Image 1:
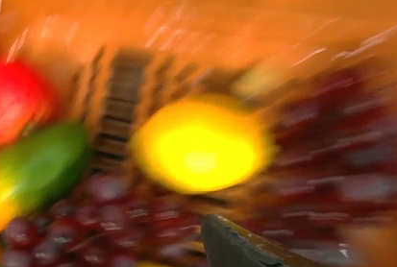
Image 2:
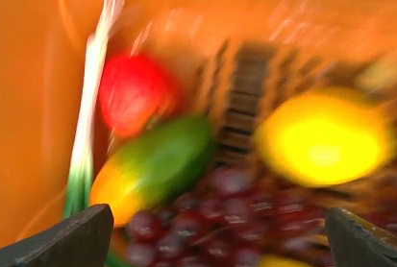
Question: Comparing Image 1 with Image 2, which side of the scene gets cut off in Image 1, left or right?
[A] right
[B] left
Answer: B

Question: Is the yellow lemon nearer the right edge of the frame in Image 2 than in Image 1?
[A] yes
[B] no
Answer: A

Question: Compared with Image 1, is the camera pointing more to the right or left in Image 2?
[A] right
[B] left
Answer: B

